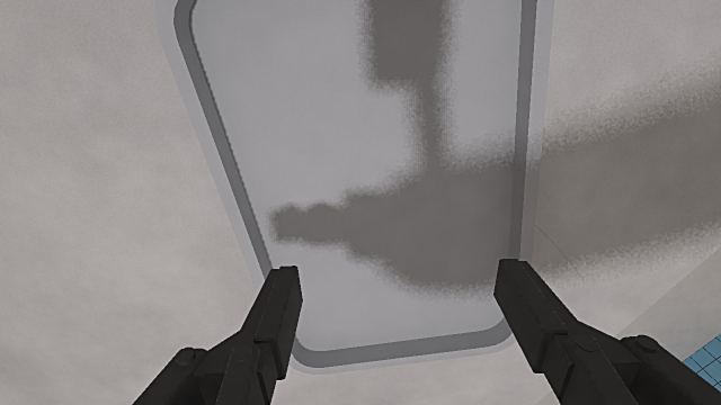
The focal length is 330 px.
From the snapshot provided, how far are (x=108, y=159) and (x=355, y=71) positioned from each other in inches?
5.06

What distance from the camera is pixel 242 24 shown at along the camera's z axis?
5.35 inches

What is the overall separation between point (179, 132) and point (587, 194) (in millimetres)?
211

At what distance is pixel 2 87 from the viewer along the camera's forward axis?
5.81 inches

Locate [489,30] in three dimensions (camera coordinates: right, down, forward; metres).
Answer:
(0.054, -0.072, 0.139)

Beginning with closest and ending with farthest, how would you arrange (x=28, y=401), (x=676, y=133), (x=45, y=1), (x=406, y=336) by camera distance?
1. (x=45, y=1)
2. (x=676, y=133)
3. (x=406, y=336)
4. (x=28, y=401)

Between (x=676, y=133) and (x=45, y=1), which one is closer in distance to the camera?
(x=45, y=1)

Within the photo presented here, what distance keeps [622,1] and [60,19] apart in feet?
0.764

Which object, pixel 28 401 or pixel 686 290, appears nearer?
pixel 28 401

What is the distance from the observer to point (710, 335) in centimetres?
118.7

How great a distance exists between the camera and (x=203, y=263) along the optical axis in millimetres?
192

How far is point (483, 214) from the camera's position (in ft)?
0.584

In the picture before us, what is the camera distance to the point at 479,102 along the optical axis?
0.152 meters

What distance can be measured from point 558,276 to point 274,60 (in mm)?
199

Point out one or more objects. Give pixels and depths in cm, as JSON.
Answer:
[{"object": "tray", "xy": [372, 160], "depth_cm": 16.3}]

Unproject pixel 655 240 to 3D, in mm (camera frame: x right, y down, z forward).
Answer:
(170, 22, 191)

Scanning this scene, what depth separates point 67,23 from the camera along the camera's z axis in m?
0.137

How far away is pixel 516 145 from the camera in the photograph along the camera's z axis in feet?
0.522
